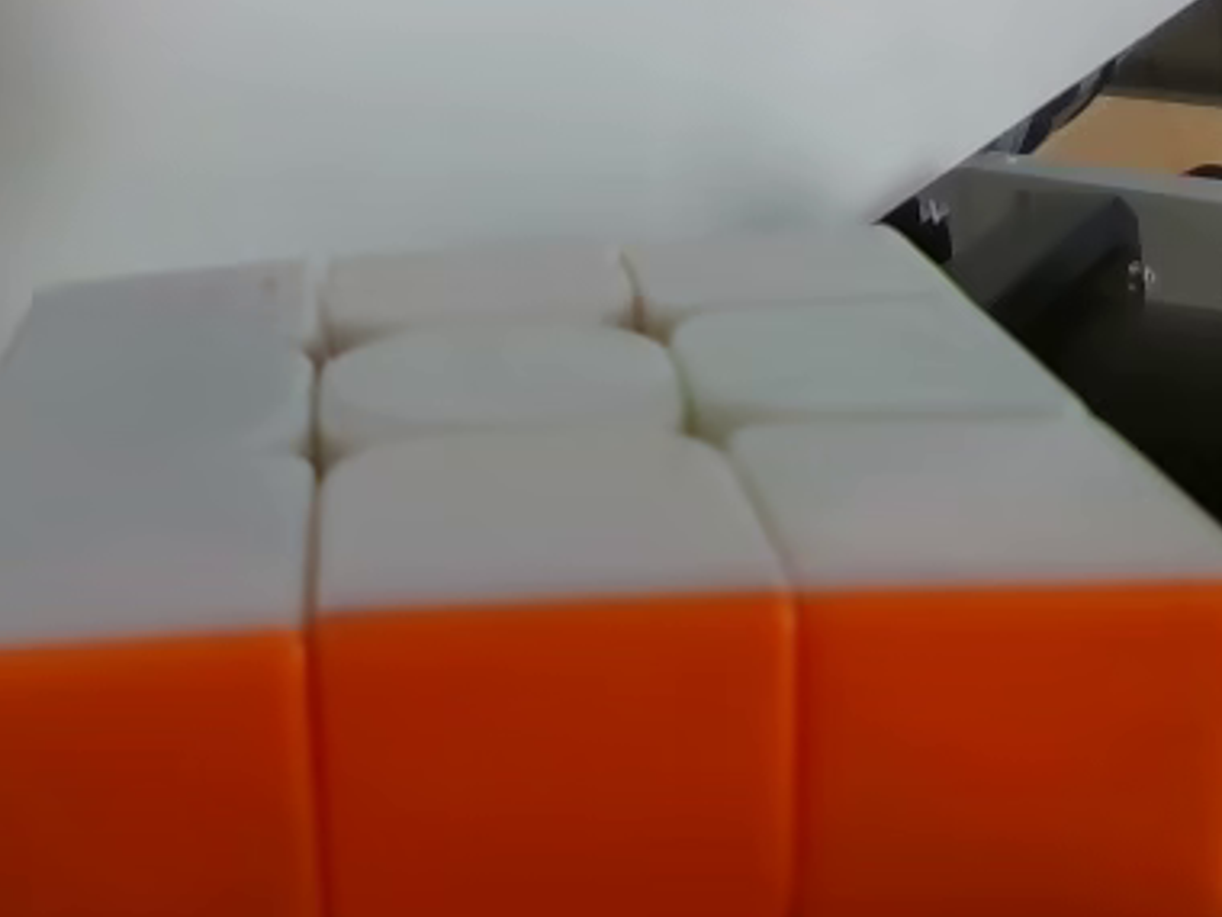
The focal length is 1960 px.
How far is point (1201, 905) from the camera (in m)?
0.076
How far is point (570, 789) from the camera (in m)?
0.073
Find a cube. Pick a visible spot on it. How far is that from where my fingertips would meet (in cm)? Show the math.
Where the fingertips would meet: pixel (513, 756), depth ≈ 12.0 cm
Cube: pixel (554, 616), depth ≈ 7.2 cm
Ahead = object depth − fingertip depth = 7.2 − 12.0 = -4.8 cm
Right of the fingertips ≈ 0.0 cm
Down from the fingertips ≈ -1.6 cm
Straight-line distance = √(ahead² + right² + down²) = √((-4.8)² + 0.0² + (-1.6)²) = 5.1 cm
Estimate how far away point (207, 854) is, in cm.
7.3
